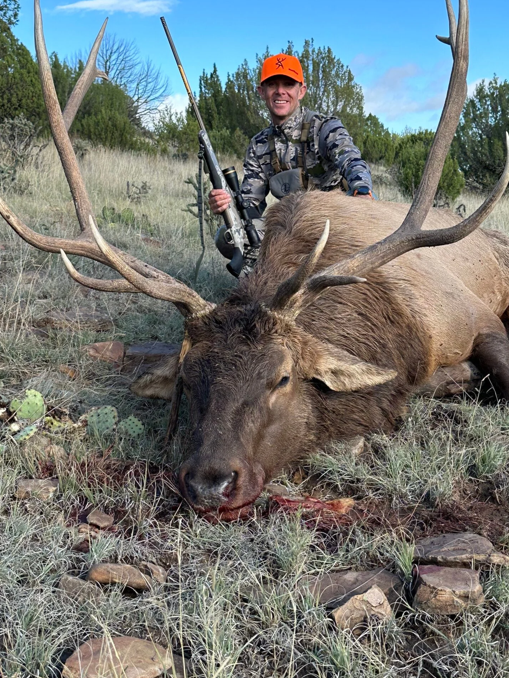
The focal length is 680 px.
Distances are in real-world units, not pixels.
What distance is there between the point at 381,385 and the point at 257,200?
2884mm

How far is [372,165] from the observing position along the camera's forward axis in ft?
54.2

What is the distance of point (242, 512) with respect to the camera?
100 inches

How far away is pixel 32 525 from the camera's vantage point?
2532 mm

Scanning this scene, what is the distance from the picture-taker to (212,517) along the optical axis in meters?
2.53

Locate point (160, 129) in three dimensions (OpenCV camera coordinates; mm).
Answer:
(-3035, -6815, 21793)

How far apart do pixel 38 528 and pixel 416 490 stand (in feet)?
4.72

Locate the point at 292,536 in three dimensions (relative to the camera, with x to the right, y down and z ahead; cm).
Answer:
(13, 68, 239)

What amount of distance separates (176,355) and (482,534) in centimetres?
159

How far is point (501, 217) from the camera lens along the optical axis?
937cm

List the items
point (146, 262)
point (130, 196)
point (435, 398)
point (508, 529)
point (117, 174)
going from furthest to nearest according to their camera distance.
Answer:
1. point (117, 174)
2. point (130, 196)
3. point (146, 262)
4. point (435, 398)
5. point (508, 529)

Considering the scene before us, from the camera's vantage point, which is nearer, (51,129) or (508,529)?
(508,529)

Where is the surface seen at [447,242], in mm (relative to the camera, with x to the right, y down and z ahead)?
(848, -423, 2937)

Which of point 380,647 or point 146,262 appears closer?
point 380,647

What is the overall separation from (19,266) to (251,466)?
3.49 metres

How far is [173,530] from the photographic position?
2528mm

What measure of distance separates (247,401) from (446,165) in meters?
10.1

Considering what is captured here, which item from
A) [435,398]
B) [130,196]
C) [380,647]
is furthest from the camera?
[130,196]

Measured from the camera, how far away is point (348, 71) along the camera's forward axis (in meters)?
17.5

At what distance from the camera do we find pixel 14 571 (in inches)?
89.4

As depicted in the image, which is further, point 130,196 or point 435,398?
point 130,196

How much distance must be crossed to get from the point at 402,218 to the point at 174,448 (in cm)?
220

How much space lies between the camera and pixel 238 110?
59.7ft
